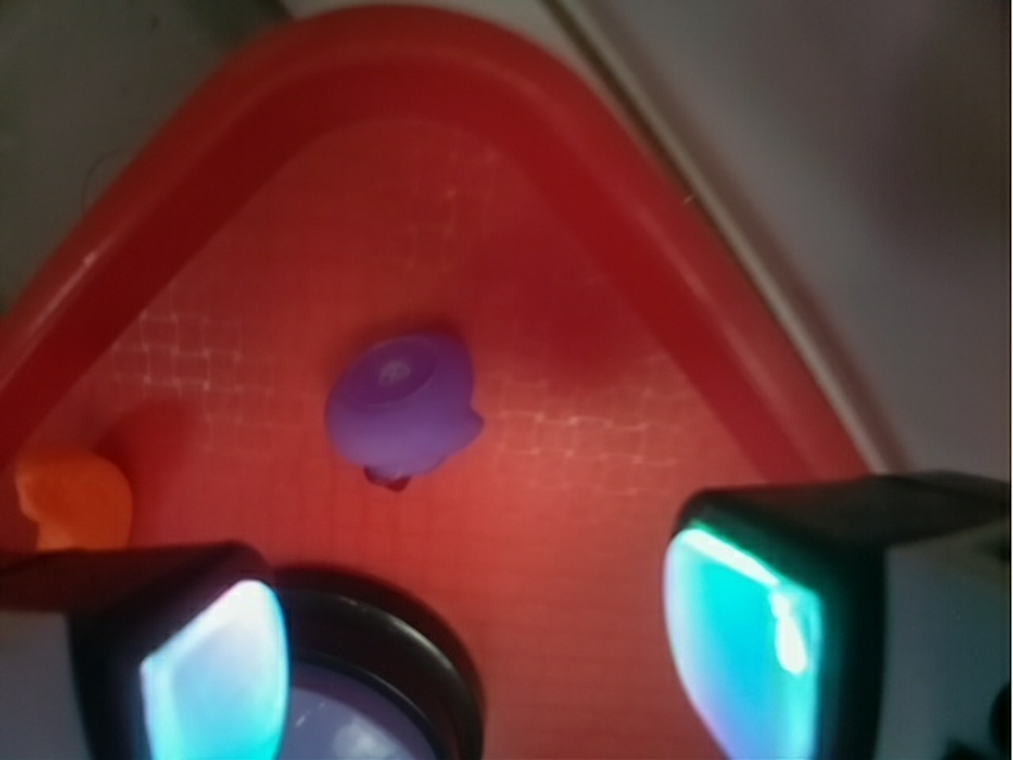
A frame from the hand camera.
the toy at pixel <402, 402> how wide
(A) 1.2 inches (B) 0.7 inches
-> A
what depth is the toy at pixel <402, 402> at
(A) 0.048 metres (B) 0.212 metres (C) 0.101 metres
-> C
